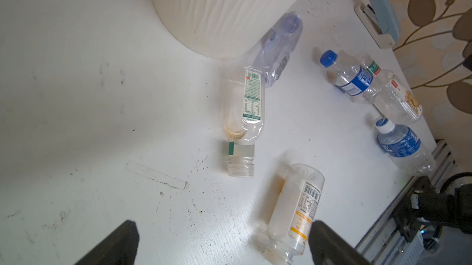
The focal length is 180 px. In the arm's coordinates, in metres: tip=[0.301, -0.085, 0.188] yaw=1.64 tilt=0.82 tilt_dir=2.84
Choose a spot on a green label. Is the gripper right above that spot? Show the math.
Green label: pixel (252, 109)
Where the gripper would land: (180, 201)
Gap right in the image ≈ 0.085 m
Gap up in the image ≈ 0.119 m
Image right, in the arm's axes = (cos(yaw), sin(yaw)) = (cos(1.64), sin(1.64)) = (-0.069, 0.998)
Image up, in the arm's axes = (-sin(yaw), cos(yaw)) = (-0.998, -0.069)
Move = gap right × image right + gap up × image up = 0.085 × (-0.069, 0.998) + 0.119 × (-0.998, -0.069) = (-0.125, 0.077) m
Goal = tip + move = (0.301, -0.085) + (-0.125, 0.077) = (0.176, -0.008) m
Distance to move = √((-0.125)² + 0.077²) = 0.147 m
Lined up (within 0.02 m)? 0.147 ≥ 0.02, so no
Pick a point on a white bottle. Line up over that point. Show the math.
White bottle: pixel (292, 218)
Where the gripper would land: (180, 201)
Gap right in the image ≈ 0.154 m
Gap up in the image ≈ -0.023 m
Image right, in the arm's axes = (cos(yaw), sin(yaw)) = (cos(1.64), sin(1.64)) = (-0.069, 0.998)
Image up, in the arm's axes = (-sin(yaw), cos(yaw)) = (-0.998, -0.069)
Move = gap right × image right + gap up × image up = 0.154 × (-0.069, 0.998) + (-0.023) × (-0.998, -0.069) = (0.012, 0.155) m
Goal = tip + move = (0.301, -0.085) + (0.012, 0.155) = (0.313, 0.070) m
Distance to move = √(0.012² + 0.155²) = 0.155 m
Lined up before moving (within 0.02 m)? 0.155 ≥ 0.02, so no
